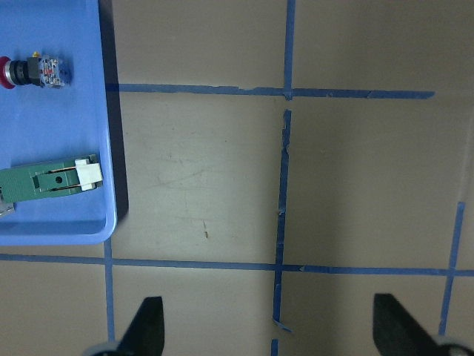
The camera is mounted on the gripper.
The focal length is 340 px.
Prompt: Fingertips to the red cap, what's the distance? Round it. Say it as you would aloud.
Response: Forty-four centimetres.

